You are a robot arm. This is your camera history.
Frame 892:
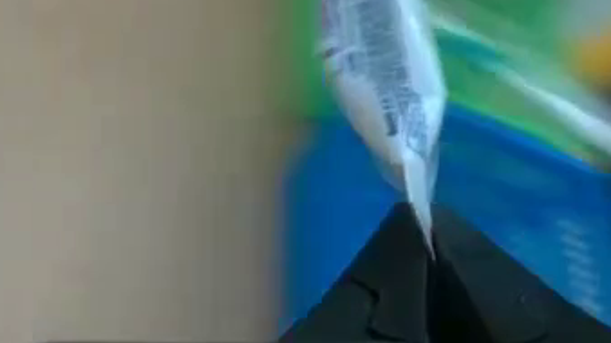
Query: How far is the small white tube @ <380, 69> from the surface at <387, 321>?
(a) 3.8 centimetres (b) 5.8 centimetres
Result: (b)
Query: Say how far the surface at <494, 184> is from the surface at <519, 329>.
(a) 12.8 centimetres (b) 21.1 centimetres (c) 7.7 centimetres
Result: (b)
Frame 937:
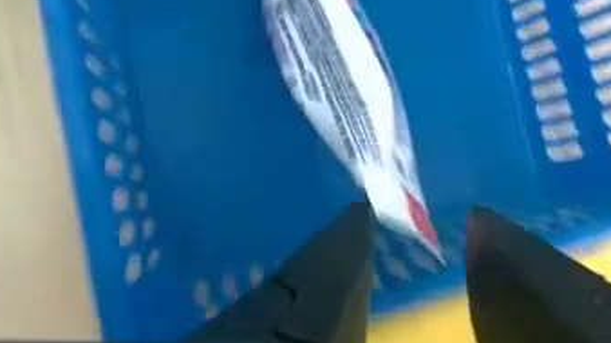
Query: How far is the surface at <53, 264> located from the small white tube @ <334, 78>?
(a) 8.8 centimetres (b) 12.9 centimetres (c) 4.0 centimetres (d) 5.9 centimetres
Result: (a)
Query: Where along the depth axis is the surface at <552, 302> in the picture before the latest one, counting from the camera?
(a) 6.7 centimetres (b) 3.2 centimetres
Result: (a)
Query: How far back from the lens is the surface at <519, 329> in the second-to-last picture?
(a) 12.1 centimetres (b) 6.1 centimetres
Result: (b)
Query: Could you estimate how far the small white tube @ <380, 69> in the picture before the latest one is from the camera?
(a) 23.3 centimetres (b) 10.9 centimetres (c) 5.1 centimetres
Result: (b)
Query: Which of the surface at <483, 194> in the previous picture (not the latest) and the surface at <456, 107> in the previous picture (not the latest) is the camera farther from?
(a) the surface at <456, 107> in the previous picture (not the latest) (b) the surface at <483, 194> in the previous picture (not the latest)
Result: (b)
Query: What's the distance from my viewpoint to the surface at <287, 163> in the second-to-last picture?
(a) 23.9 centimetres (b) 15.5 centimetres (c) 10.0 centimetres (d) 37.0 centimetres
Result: (a)
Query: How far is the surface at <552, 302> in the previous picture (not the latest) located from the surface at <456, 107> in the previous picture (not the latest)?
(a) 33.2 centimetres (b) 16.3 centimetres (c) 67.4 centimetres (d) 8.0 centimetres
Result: (b)
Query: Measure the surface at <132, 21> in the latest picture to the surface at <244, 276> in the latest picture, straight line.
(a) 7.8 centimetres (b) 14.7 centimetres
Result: (a)
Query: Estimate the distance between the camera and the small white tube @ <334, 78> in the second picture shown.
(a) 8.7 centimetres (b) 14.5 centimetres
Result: (b)
